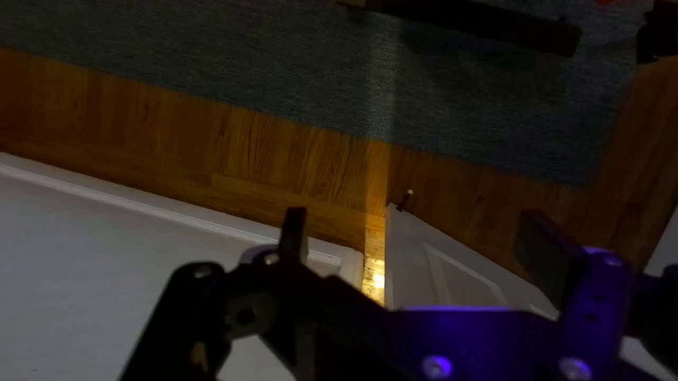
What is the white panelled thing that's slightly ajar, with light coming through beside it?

A door

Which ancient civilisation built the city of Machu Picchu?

Machu Picchu was built by the Inca.

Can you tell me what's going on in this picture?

A dark gripper is near a slightly open white door, with light spilling through the gap onto a wooden floor and a dark rug.

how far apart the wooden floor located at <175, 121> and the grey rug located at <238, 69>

32 cm.

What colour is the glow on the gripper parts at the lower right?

Bluish purple

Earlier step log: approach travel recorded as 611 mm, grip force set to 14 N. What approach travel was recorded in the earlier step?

The recorded approach travel was 611 mm.

